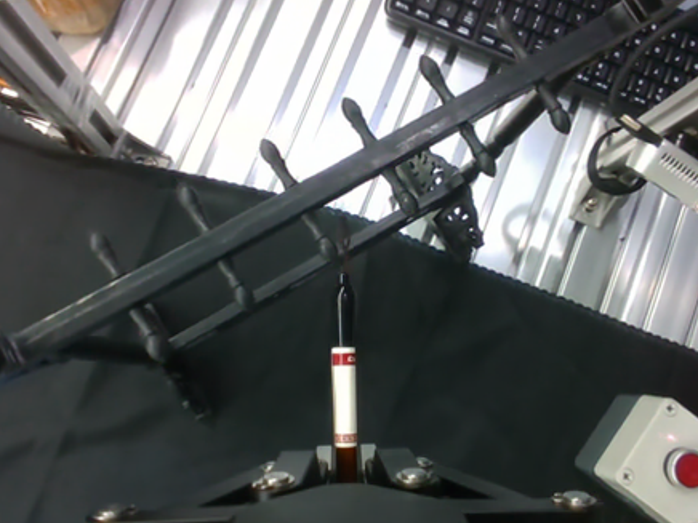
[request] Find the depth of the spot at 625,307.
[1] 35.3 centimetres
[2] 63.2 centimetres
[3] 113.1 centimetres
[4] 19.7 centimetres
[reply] [2]
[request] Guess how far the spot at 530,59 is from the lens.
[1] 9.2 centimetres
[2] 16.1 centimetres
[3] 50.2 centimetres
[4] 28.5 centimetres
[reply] [4]
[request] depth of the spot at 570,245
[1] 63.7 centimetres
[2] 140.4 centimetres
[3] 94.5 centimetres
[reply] [1]
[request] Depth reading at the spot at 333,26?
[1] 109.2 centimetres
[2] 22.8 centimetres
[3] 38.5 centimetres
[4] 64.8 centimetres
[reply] [4]
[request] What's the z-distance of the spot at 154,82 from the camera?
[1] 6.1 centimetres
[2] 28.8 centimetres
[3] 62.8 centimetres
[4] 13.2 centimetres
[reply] [3]
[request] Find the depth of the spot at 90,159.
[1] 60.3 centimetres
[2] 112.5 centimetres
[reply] [1]
